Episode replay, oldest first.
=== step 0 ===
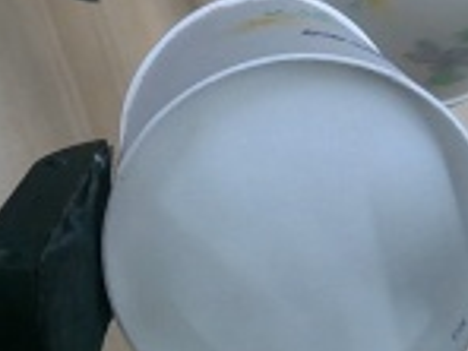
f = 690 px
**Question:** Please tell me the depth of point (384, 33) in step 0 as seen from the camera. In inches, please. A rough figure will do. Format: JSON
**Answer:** {"result_in": 8}

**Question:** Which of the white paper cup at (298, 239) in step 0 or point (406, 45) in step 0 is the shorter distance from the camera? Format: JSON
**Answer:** {"result": "white paper cup at (298, 239) in step 0"}

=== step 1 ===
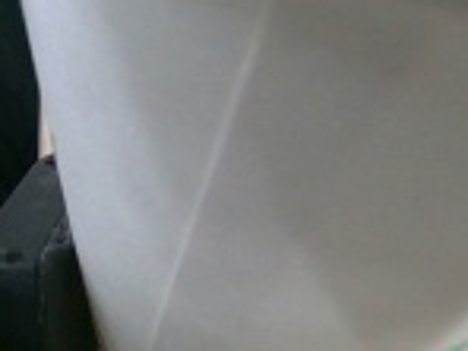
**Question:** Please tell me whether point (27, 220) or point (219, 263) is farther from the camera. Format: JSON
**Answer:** {"result": "point (27, 220)"}

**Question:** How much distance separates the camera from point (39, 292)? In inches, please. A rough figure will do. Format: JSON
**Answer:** {"result_in": 3}

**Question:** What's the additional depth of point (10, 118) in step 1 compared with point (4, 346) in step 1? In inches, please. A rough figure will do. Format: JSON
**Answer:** {"result_in": 9}

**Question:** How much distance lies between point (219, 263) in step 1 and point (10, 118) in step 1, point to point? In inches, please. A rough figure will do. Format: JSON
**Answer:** {"result_in": 10}

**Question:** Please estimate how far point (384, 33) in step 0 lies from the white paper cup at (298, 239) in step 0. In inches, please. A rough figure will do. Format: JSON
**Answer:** {"result_in": 5}

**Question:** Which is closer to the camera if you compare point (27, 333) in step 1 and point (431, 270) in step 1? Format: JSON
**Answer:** {"result": "point (431, 270) in step 1"}

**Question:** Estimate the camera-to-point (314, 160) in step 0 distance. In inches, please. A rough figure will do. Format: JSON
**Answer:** {"result_in": 3}

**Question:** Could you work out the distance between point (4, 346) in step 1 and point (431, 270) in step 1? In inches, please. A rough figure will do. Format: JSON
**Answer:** {"result_in": 2}

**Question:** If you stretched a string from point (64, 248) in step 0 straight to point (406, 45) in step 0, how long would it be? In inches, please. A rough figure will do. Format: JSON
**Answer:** {"result_in": 6}

